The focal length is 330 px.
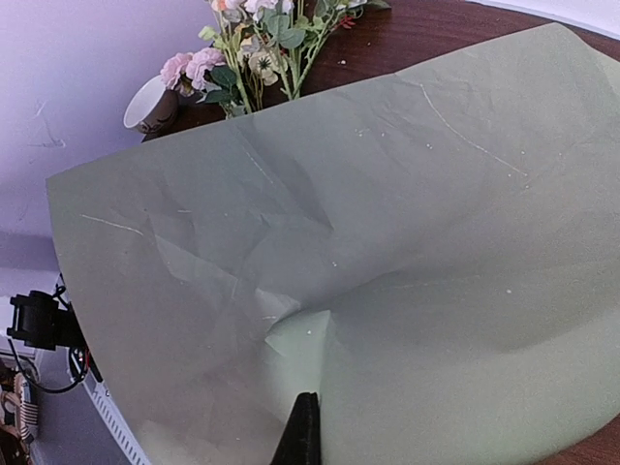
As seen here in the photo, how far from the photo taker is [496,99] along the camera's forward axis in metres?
0.208

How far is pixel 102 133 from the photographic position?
0.553m

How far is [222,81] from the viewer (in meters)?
0.429

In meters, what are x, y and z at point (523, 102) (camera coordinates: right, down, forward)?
(0.157, -0.096, 0.200)

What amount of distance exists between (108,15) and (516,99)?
2.244ft

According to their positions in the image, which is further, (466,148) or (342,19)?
(342,19)

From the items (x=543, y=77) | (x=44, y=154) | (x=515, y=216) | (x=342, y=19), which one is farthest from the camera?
(x=44, y=154)

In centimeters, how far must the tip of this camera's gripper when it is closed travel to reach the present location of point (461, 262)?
11.7

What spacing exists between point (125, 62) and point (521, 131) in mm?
683

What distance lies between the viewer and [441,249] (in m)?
0.175

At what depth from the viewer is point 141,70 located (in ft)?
1.857

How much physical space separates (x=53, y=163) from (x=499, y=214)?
2.304 feet

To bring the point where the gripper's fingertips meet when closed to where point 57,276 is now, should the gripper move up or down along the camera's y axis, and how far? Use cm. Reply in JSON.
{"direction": "down", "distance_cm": 4.7}

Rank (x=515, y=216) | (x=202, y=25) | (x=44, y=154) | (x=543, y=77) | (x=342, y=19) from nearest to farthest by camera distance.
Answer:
(x=515, y=216), (x=543, y=77), (x=342, y=19), (x=44, y=154), (x=202, y=25)

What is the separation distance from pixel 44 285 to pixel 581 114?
900mm

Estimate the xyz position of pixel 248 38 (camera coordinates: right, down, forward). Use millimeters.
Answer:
(-105, -303, 451)

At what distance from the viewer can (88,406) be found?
1.348ft

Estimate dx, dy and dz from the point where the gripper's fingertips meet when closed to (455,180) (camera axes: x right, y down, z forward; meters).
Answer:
(0.085, -0.085, 0.097)

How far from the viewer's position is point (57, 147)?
1.589 ft

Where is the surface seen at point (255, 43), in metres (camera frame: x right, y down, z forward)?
(-0.090, -0.285, 0.439)

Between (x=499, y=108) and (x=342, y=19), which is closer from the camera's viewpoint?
(x=499, y=108)

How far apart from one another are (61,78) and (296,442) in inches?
26.86

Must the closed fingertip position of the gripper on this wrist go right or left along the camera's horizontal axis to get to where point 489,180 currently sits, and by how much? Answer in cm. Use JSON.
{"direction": "right", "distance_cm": 10.8}

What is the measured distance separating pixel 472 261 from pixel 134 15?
71.7 centimetres

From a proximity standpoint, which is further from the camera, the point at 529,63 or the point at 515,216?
the point at 529,63

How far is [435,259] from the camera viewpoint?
174 mm

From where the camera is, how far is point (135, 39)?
52.3 cm
